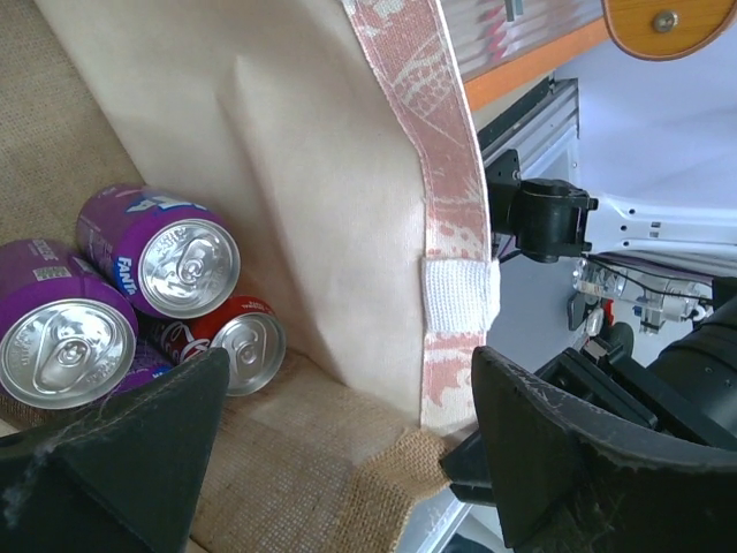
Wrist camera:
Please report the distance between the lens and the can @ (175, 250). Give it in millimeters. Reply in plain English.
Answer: The can @ (175, 250) has a depth from the camera of 227 millimeters.
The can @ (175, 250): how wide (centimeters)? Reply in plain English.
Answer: The real-world width of the can @ (175, 250) is close to 5.8 centimeters.
